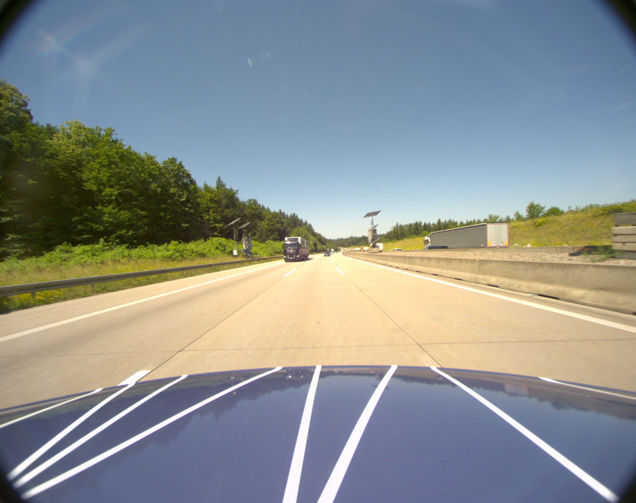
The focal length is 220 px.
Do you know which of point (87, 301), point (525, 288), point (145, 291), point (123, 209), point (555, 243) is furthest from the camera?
point (123, 209)

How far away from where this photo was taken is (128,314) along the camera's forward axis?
21.2 ft

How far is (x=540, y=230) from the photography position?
3448 centimetres

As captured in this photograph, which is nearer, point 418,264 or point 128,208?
point 418,264

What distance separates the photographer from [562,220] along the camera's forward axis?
32426mm

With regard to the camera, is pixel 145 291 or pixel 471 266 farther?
pixel 145 291

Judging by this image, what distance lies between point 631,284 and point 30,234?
4309 cm

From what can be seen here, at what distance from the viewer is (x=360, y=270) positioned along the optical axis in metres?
17.9

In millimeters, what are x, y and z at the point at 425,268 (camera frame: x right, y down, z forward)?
(6555, 861, 13763)

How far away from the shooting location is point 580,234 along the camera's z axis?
91.8ft

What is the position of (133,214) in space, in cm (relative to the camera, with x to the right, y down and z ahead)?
(-2957, -628, 3561)

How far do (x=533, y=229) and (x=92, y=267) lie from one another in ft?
176

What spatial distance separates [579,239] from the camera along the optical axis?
2731 centimetres

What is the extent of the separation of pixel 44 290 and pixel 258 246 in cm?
4771

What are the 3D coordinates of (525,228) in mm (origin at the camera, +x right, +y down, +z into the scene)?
(21843, -2741, 23655)

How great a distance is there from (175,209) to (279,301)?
135 feet

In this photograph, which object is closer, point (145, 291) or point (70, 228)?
point (145, 291)

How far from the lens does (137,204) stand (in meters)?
36.6

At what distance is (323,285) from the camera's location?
10.6 m

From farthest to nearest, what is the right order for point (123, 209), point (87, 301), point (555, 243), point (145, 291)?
point (123, 209)
point (555, 243)
point (145, 291)
point (87, 301)

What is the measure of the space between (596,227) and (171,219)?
5950 centimetres

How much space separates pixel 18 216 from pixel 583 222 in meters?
66.4

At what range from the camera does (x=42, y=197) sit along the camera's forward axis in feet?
79.3
